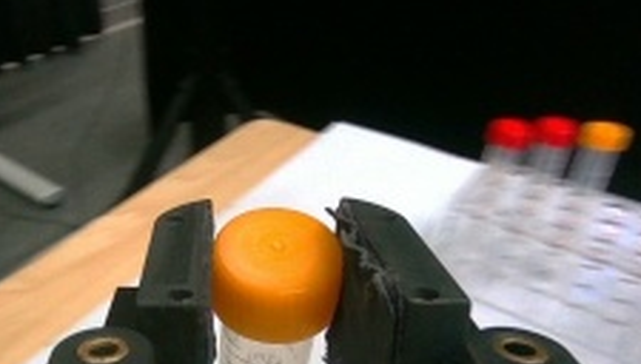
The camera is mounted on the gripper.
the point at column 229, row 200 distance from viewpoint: 567 millimeters
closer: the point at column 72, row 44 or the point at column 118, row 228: the point at column 118, row 228
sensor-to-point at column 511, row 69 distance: 1119 millimeters
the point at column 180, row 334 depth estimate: 71 millimeters
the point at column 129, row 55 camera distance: 2482 millimeters
